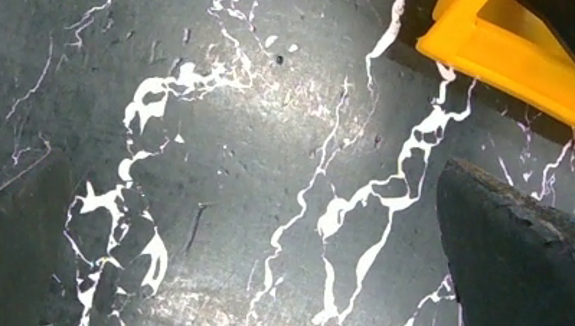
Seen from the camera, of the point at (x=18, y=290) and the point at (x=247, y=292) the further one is the point at (x=247, y=292).
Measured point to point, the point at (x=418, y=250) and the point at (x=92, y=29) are 194 mm apart.
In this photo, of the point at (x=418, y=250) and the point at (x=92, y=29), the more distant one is the point at (x=418, y=250).
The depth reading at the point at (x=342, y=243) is 317 mm.
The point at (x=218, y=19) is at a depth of 295 mm.
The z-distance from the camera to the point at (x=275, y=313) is 312 mm.
